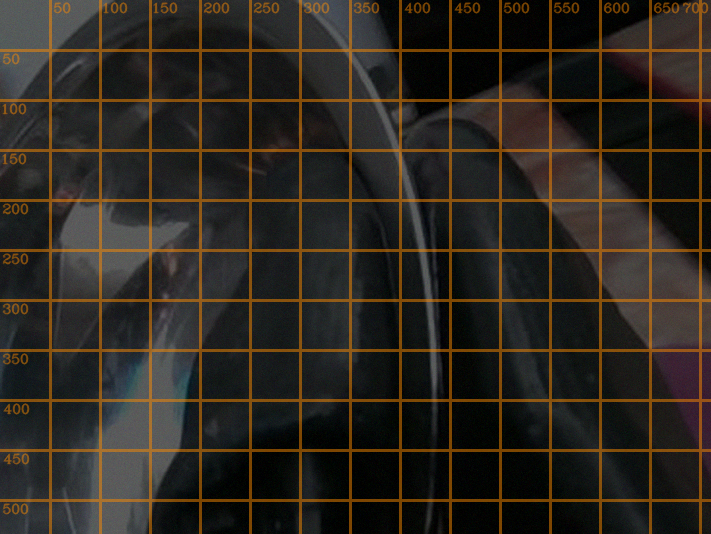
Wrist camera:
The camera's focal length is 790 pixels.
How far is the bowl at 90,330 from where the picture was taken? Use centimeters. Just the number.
17.7
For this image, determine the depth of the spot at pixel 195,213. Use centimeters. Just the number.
16.1
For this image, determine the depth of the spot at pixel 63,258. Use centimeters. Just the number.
17.7
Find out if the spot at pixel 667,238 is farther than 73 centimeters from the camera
No
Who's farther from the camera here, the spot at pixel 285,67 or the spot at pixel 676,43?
spot at pixel 676,43
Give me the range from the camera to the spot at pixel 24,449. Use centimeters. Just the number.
17.7
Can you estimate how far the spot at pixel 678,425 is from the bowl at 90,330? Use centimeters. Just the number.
13.7
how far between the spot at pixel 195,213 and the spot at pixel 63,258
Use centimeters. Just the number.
3.9
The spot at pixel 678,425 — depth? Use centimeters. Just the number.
7.6
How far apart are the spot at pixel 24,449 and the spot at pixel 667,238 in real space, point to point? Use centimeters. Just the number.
43.0
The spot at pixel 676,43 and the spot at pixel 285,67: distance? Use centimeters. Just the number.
84.8
